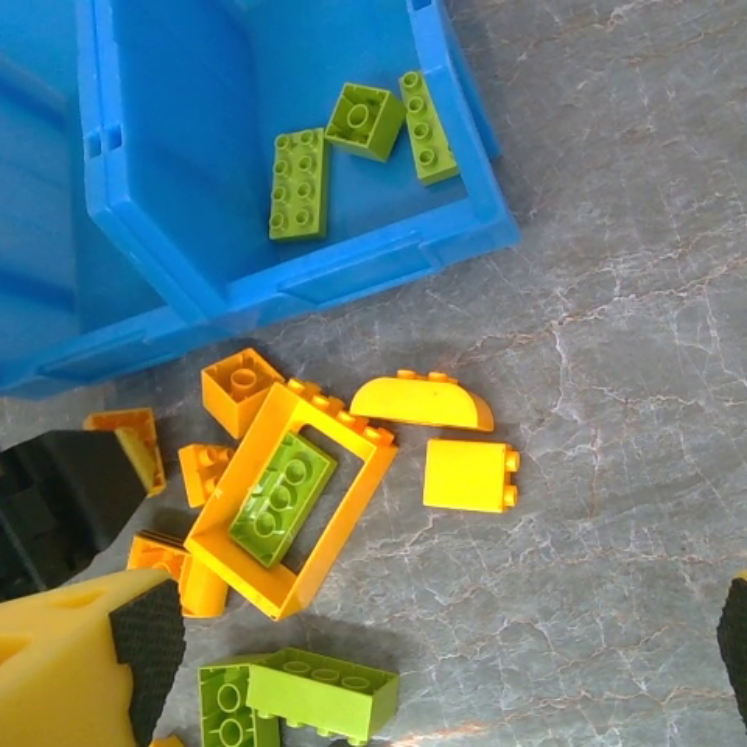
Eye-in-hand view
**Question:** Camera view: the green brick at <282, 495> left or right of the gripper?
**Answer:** Left

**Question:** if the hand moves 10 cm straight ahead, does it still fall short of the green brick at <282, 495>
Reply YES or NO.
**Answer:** YES

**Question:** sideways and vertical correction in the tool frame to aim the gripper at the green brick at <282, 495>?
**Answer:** Left: 8.8 cm, down: 12.8 cm

